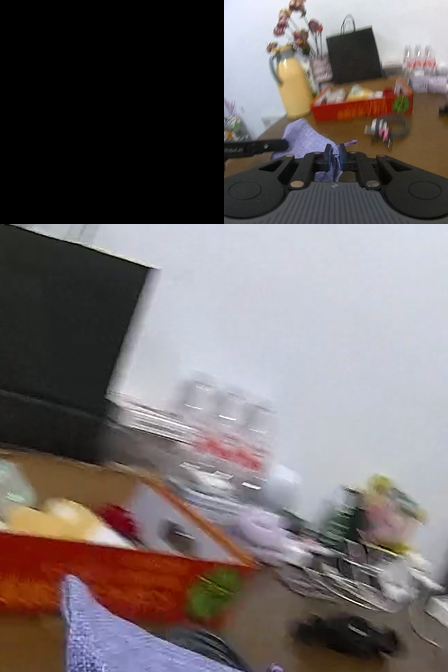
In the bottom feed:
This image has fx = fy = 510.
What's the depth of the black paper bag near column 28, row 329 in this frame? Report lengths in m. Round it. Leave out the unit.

0.56

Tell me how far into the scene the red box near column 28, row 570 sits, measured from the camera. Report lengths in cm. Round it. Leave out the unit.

33

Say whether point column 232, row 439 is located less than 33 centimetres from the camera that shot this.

No.

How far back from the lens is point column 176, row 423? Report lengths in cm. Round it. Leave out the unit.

64

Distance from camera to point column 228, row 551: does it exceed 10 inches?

Yes.

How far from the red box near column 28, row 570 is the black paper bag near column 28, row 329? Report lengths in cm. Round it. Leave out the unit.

33

